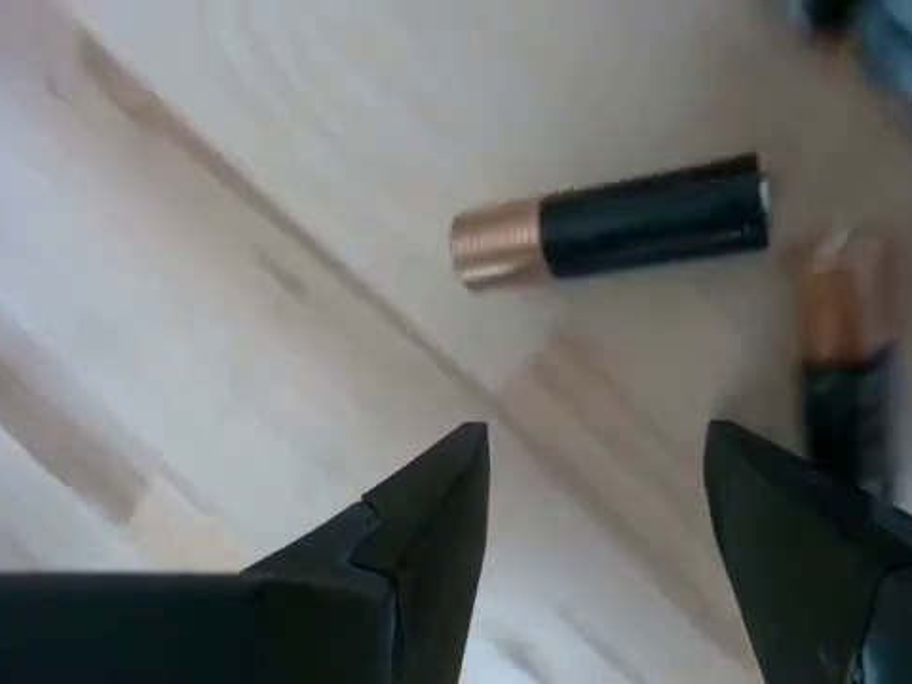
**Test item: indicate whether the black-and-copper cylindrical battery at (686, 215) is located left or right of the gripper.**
Right.

